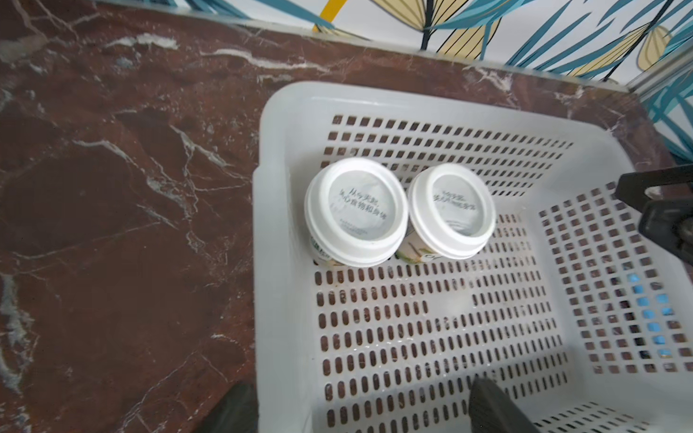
Prompt: Estimate the true distance between the basket located at x=278, y=323 and the point at x=80, y=332.
Response: 0.153 m

Prompt: How far back from the lens is the point at x=537, y=63?
Response: 0.534 m

Prompt: I'd like to know which is nearer the camera: the point at x=80, y=332 or the basket located at x=278, y=323.
Response: The basket located at x=278, y=323

Prompt: From this vantage point, how far off is the point at x=191, y=388?
Response: 0.218 m

Prompt: depth of the point at x=427, y=116
Response: 0.239 m

Prompt: depth of the point at x=288, y=93
Response: 0.197 m

Prompt: Checking: how far is the point at x=662, y=56 from my camera right now?
Response: 0.579 m

